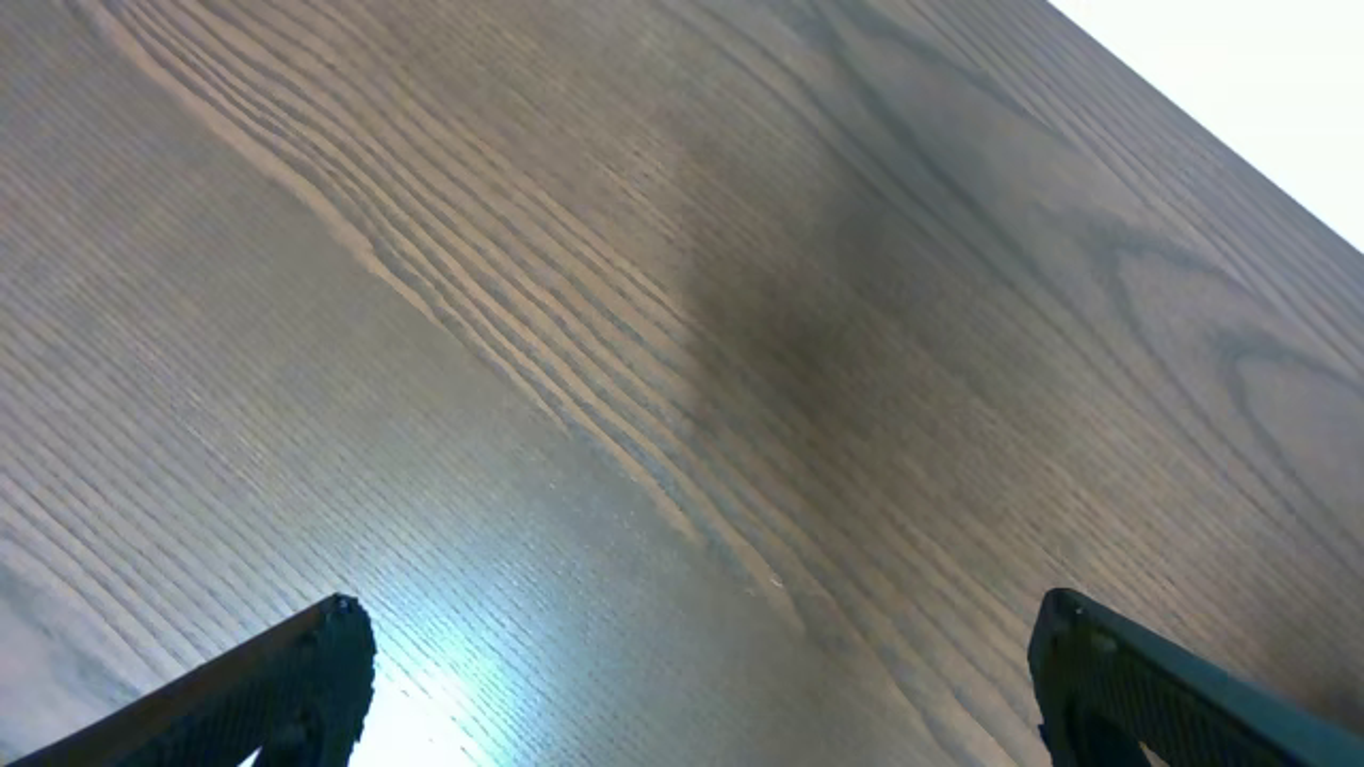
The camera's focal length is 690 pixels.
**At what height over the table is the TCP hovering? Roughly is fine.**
22 centimeters.

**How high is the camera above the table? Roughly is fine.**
32 centimeters.

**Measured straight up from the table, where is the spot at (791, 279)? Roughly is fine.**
0 centimeters.

